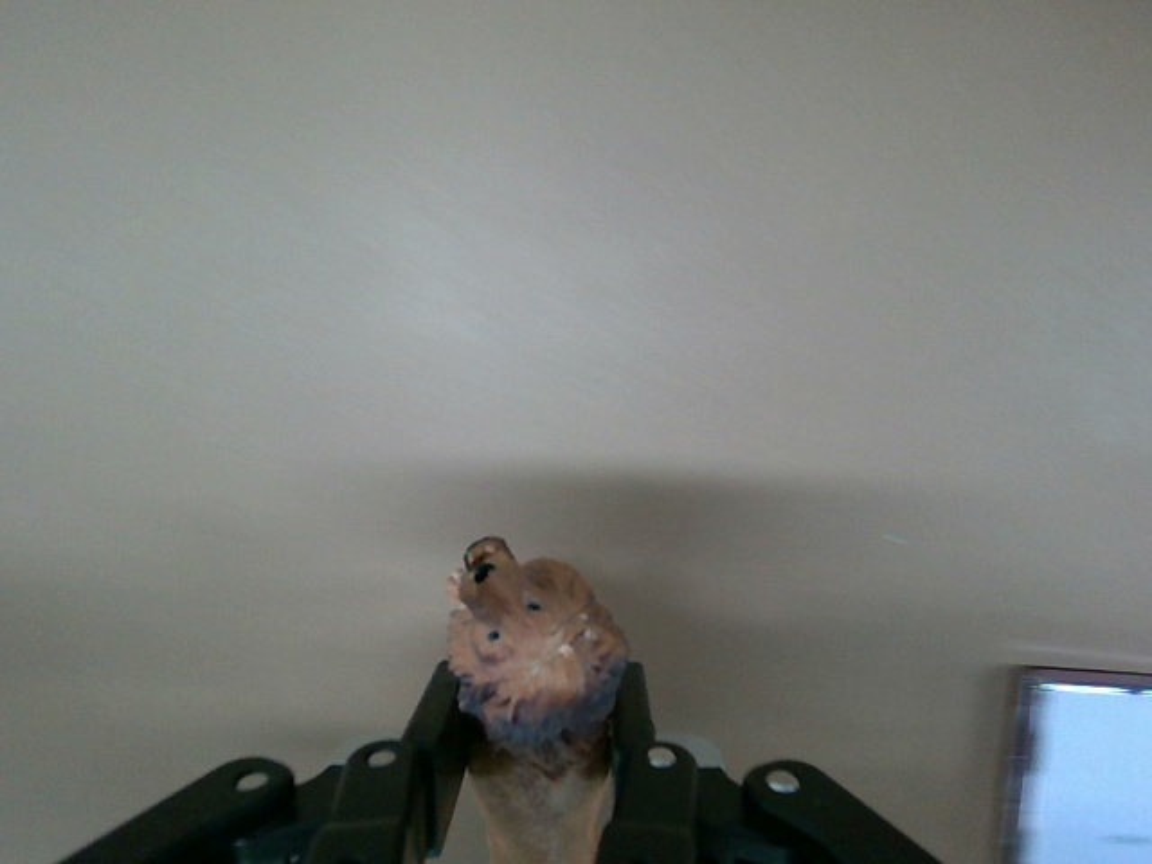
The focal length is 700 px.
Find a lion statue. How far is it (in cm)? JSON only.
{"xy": [533, 665], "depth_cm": 13.6}
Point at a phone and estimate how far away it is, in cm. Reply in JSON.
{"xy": [1086, 764], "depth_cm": 26.2}
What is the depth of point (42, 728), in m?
0.269
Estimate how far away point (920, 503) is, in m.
0.263
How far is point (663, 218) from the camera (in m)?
0.255
